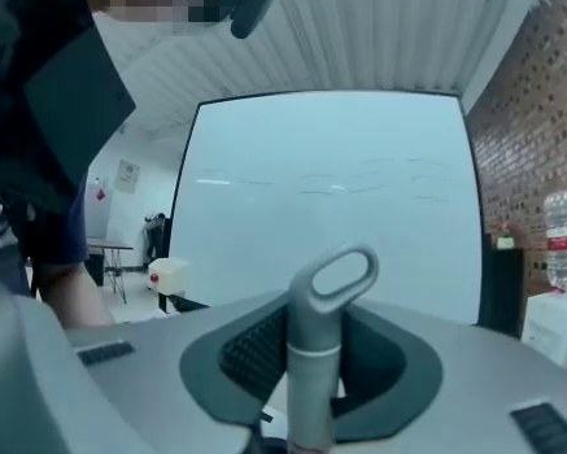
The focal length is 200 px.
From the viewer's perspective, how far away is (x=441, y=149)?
516 mm

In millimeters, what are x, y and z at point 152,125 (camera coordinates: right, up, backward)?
(-2728, 1910, -3325)

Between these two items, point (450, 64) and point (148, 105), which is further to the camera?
point (148, 105)

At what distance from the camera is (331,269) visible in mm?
609

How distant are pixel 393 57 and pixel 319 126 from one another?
1.741 m

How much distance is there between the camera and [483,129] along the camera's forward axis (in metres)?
1.092

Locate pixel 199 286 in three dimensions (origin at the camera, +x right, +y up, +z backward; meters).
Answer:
(-0.325, -0.231, -0.747)

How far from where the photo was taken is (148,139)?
12.265 ft

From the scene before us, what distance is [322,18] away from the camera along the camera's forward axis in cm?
107.0

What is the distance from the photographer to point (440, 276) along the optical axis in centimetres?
50.3

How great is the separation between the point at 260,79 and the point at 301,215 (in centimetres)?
221.8

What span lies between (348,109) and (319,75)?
1740 millimetres

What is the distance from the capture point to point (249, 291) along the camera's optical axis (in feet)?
2.243

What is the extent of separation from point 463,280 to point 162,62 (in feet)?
10.583

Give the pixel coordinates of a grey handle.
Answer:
(319, 356)

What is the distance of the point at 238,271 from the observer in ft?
2.297

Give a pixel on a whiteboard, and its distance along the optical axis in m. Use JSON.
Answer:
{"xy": [330, 200], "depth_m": 0.622}

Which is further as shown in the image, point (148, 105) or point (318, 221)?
point (148, 105)
